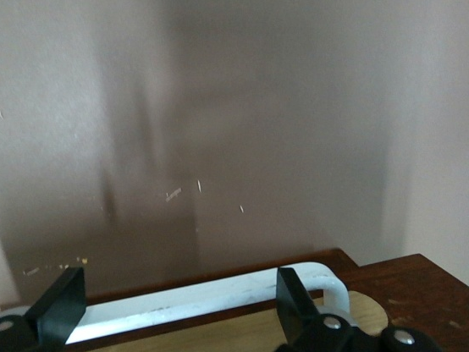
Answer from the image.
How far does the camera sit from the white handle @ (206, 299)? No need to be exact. around 0.15 m
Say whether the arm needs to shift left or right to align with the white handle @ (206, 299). right
